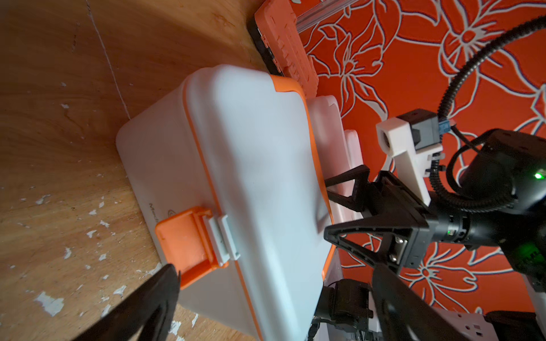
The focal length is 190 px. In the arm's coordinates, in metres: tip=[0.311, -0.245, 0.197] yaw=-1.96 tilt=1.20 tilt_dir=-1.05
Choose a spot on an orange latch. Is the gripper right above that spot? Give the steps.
Orange latch: at (182, 235)
Going straight down, the gripper lands at: (186, 265)
Gap right in the image: about -0.006 m
Gap up in the image: about 0.018 m
Image right, in the arm's axes = (cos(yaw), sin(yaw)) = (cos(-1.96), sin(-1.96)) = (-0.379, -0.925)
Image up, in the arm's axes = (-sin(yaw), cos(yaw)) = (0.925, -0.379)
Move = gap right * image right + gap up * image up = -0.006 * (-0.379, -0.925) + 0.018 * (0.925, -0.379) = (0.019, -0.001) m
Target = tip + move = (0.311, -0.245) + (0.019, -0.001) = (0.330, -0.246) m
Distance to move = sqrt(0.019^2 + (-0.001)^2) = 0.019 m
Lined up (within 0.02 m)? 0.019 < 0.02, so yes
